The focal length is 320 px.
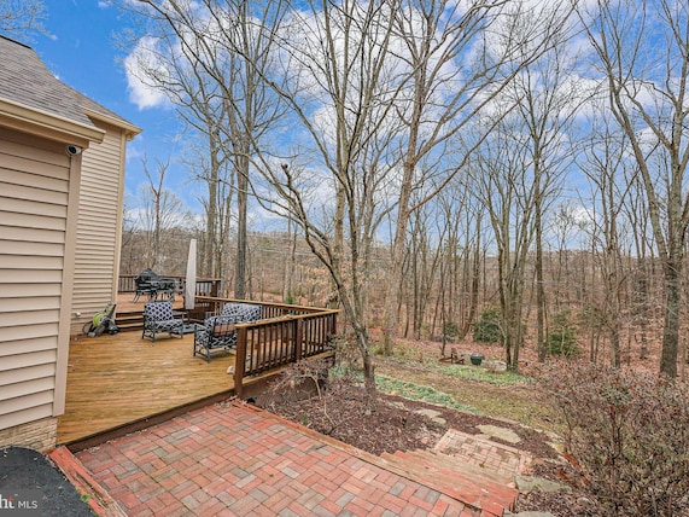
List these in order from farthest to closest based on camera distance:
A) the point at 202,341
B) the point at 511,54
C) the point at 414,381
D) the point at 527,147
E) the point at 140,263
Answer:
the point at 140,263 > the point at 527,147 > the point at 414,381 > the point at 202,341 > the point at 511,54

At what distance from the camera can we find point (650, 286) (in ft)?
45.6

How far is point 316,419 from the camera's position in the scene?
441 centimetres

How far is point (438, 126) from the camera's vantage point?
21.5 feet

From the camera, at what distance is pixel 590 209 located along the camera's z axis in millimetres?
13619

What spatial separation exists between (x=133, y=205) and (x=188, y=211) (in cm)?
362

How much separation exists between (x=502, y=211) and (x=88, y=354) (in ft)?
47.2

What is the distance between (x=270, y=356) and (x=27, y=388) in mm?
2832

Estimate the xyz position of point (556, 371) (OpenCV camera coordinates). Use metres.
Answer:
(2.59, 1.38, 3.95)

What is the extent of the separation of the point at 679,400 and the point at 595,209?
13.6m

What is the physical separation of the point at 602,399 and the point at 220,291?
37.8 ft

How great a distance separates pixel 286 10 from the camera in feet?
14.9

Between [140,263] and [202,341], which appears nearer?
[202,341]

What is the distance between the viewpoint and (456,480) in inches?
124

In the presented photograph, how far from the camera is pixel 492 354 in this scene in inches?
595

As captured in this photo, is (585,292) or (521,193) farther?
(585,292)

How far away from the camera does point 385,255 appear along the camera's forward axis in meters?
20.8

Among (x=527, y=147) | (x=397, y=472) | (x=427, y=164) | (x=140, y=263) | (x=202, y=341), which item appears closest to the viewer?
(x=397, y=472)

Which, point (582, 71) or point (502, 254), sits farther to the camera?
point (502, 254)

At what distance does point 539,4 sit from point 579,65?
6.37m

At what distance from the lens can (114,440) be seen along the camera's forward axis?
132 inches

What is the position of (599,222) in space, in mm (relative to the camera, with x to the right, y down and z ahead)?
(10512, -1460, 13361)

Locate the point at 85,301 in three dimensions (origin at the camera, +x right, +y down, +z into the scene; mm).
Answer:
(-5765, 957, 7199)
